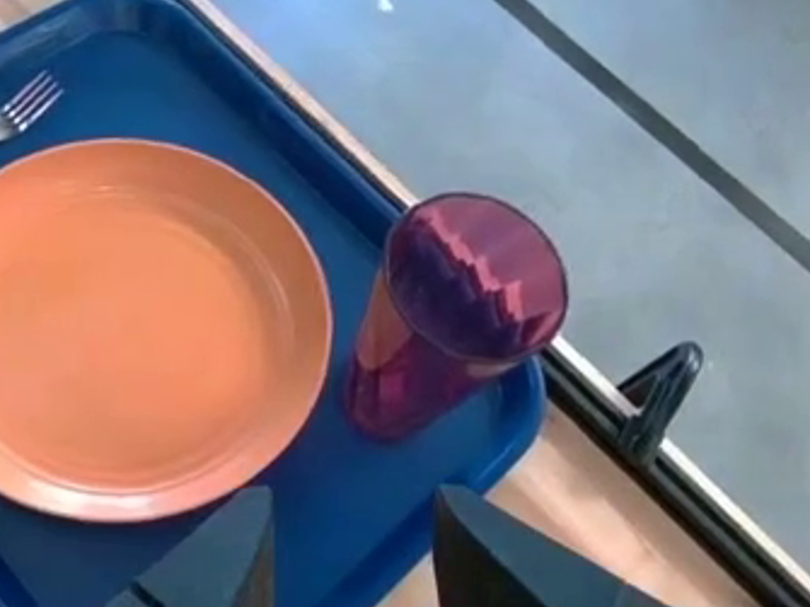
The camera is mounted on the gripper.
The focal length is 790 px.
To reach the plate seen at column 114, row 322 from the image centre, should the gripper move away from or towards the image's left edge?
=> towards
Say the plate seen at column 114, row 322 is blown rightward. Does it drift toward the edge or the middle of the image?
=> the middle
